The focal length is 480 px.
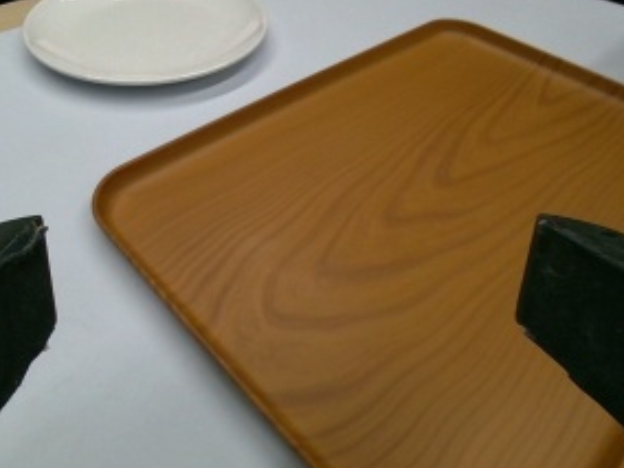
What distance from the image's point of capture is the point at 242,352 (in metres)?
0.213

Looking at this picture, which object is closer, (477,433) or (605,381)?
(605,381)

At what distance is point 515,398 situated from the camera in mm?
218

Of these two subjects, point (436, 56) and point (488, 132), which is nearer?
point (488, 132)

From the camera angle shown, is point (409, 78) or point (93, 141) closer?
point (93, 141)

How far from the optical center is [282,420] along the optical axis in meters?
0.196

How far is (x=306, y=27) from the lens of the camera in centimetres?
43.1

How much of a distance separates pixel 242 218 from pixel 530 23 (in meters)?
0.385

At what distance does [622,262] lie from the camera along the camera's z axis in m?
0.081

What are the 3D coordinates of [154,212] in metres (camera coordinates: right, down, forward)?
(-0.089, -0.012, 0.261)

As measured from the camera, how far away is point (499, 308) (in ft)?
0.817

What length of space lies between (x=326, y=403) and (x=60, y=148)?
22.6 centimetres

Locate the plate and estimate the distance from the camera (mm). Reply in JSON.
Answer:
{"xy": [143, 25], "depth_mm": 398}

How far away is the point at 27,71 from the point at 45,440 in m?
0.287

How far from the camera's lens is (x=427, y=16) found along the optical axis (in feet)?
1.550

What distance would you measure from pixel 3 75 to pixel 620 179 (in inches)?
17.27

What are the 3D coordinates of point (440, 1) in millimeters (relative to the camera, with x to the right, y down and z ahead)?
(129, -237, 500)

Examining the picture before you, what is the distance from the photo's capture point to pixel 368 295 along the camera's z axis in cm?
24.3

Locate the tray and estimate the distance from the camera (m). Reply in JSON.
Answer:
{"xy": [403, 218], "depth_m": 0.281}
